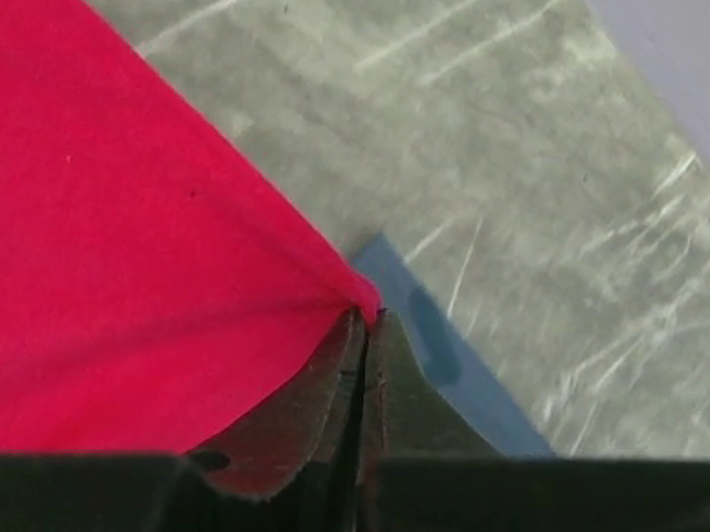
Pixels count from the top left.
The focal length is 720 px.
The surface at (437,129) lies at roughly 27.1 cm from the camera.
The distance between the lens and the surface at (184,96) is 23.7 cm.
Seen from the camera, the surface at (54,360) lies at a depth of 21.9 cm.
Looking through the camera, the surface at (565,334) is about 30.6 cm away.
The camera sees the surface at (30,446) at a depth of 21.8 cm.
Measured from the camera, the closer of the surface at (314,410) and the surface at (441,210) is the surface at (314,410).
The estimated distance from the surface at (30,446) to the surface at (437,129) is 17.3 cm.
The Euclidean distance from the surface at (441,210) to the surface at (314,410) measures 19.2 cm.
